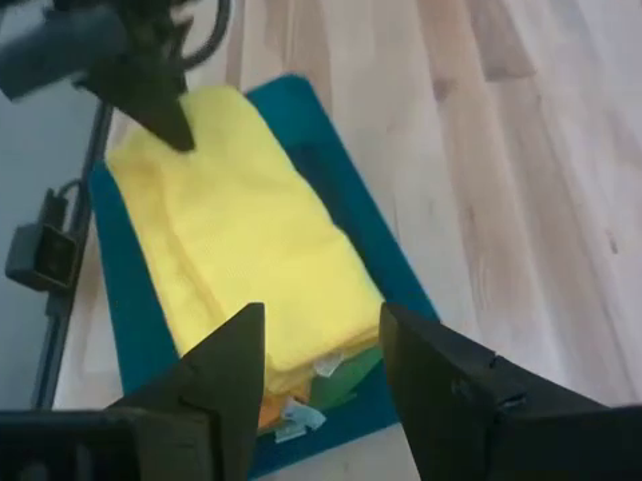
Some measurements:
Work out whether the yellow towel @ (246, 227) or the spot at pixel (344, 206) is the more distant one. spot at pixel (344, 206)
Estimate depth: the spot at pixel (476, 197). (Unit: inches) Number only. 13.3
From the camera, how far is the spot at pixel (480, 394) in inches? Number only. 2.6
